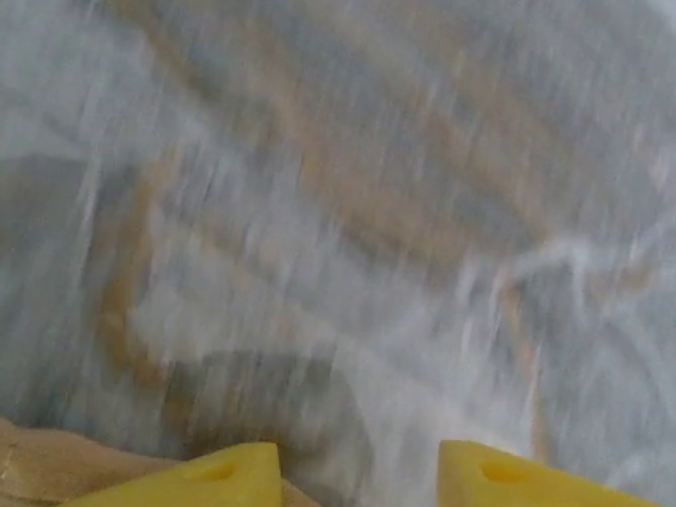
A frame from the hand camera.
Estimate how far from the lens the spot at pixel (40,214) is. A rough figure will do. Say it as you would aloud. Eight centimetres.
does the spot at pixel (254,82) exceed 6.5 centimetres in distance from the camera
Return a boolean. True
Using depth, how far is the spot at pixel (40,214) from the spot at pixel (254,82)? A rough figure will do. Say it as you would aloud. Four centimetres.
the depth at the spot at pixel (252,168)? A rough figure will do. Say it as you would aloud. Nine centimetres.
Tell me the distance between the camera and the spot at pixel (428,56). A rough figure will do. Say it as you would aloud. Eleven centimetres.
